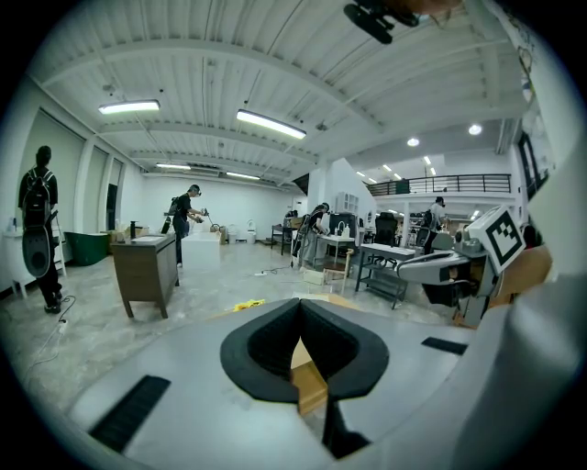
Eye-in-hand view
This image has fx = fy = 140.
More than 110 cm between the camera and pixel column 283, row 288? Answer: Yep.
